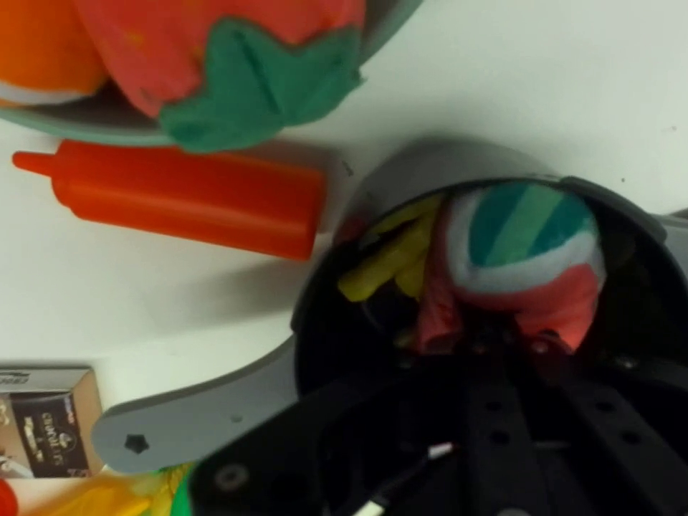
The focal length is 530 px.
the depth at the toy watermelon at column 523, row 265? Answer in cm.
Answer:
12.7 cm
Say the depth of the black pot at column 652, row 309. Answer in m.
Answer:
0.151 m
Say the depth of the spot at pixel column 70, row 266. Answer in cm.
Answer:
23.6 cm
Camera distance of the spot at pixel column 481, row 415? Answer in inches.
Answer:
3.7 in
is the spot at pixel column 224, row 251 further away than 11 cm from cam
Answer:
yes
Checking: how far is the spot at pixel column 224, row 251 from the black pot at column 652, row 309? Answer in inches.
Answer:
6.4 in
